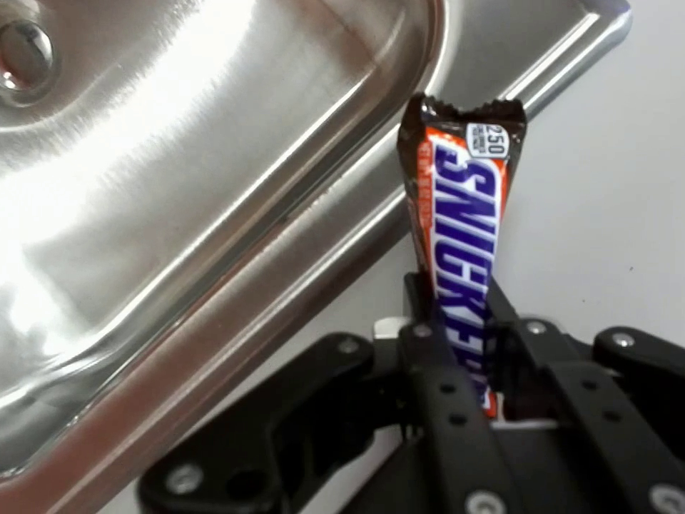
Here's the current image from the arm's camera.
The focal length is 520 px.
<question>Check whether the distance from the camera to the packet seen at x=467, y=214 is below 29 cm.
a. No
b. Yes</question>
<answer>b. Yes</answer>
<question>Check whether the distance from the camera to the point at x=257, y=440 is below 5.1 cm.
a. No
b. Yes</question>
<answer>a. No</answer>
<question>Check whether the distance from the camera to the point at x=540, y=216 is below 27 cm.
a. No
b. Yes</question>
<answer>b. Yes</answer>
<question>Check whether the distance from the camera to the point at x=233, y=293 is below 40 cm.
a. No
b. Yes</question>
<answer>b. Yes</answer>
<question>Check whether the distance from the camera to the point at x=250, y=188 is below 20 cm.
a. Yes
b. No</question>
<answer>b. No</answer>
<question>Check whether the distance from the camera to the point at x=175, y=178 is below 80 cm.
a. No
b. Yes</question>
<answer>b. Yes</answer>
